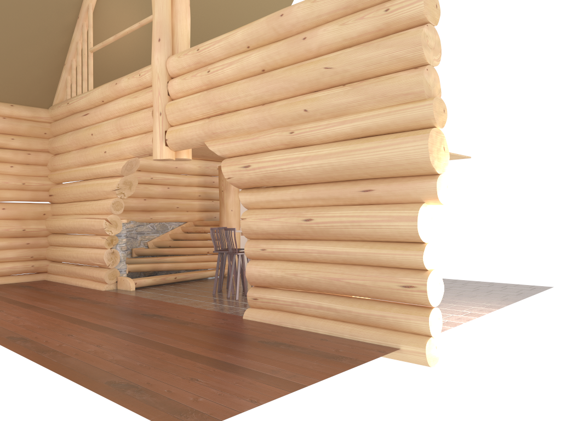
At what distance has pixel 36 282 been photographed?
1202 centimetres

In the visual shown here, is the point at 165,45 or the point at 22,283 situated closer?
the point at 165,45

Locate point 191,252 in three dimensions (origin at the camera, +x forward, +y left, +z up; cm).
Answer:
(1253, 230, -108)

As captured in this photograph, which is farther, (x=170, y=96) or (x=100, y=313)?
(x=170, y=96)

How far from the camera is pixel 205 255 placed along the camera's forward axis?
12.6 metres

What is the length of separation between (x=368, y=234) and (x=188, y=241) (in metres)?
7.71

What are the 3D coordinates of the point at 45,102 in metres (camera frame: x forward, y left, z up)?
(12.41, 6.01, 2.76)

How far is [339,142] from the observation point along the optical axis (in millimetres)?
6248

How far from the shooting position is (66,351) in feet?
18.1

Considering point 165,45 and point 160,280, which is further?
point 160,280

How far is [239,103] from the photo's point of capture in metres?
7.53

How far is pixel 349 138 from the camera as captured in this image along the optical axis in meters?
6.20

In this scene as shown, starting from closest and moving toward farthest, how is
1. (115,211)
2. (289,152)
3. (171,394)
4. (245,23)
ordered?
(171,394), (289,152), (115,211), (245,23)

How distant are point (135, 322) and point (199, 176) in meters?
7.22

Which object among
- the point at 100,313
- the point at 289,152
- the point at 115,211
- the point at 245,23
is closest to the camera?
the point at 289,152

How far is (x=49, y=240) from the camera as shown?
12364mm

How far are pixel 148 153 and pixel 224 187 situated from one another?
11.7 ft

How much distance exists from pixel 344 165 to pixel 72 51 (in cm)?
894

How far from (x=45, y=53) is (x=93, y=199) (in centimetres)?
380

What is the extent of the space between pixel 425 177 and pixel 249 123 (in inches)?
115

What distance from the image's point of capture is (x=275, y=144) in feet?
23.0

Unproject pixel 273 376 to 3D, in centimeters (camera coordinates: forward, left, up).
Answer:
(453, 6, -155)

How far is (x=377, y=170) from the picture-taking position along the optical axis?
577 cm
